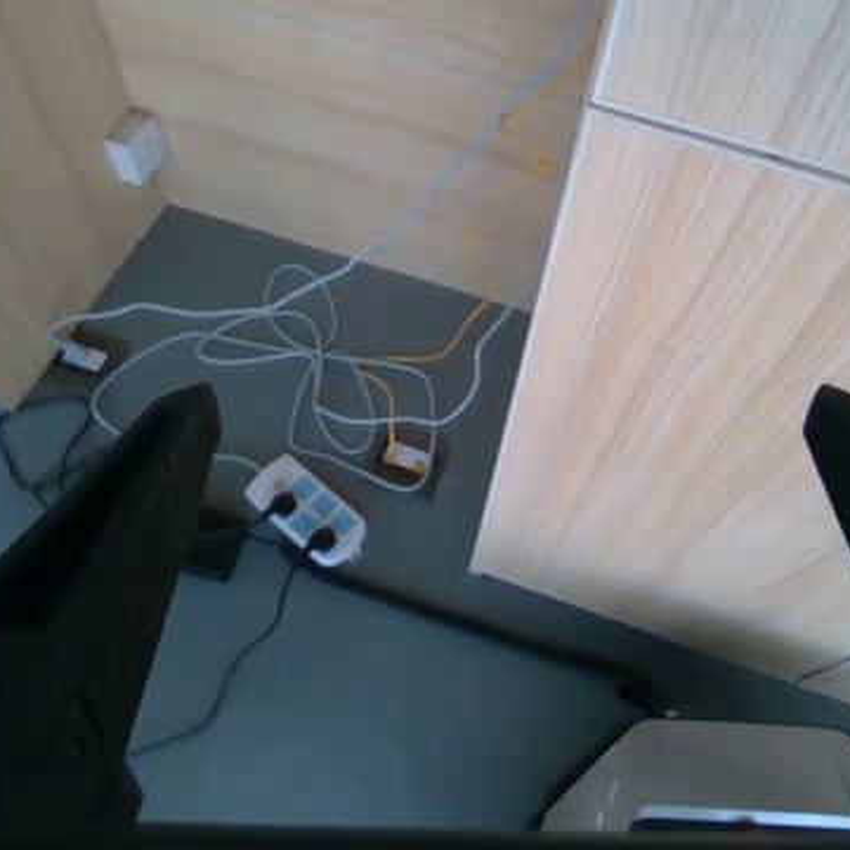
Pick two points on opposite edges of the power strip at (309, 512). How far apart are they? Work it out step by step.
Actual span ≈ 7.8 cm
Endpoints: (289, 536), (329, 490)
Span in the image = √((329 − 289)² + (536 − 490)²) = 61 px
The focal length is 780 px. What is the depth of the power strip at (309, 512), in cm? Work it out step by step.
Distance = focal length × actual span ÷ span in the image = 780 × 7.8 ÷ 61 = 99.7 cm
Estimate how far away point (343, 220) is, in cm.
115.5
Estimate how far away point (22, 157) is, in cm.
94.4
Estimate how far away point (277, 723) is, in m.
0.915
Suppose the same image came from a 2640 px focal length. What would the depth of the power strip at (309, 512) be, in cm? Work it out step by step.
Distance = focal length × actual span ÷ span in the image = 2640 × 7.8 ÷ 61 = 337.6 cm
